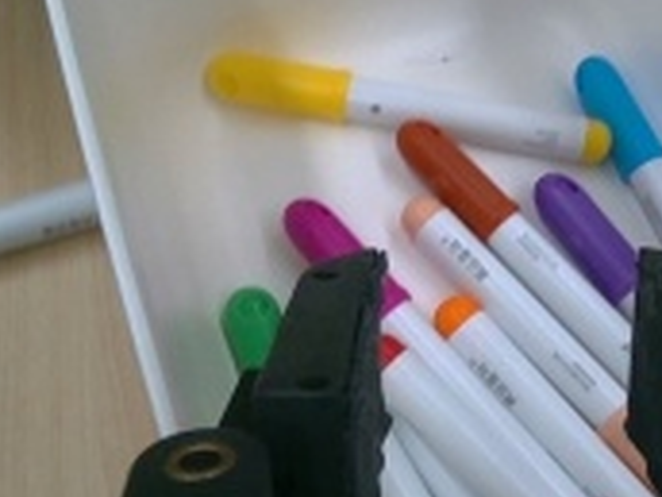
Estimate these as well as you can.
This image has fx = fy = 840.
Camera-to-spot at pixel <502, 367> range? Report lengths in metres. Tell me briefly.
Approximately 0.236 meters.
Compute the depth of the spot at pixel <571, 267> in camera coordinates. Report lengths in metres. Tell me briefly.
0.250 meters or so.
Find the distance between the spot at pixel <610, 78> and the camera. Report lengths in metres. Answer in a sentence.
That's 0.281 meters.
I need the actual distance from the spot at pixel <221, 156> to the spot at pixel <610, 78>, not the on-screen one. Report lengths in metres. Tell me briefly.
Straight line: 0.135 meters.
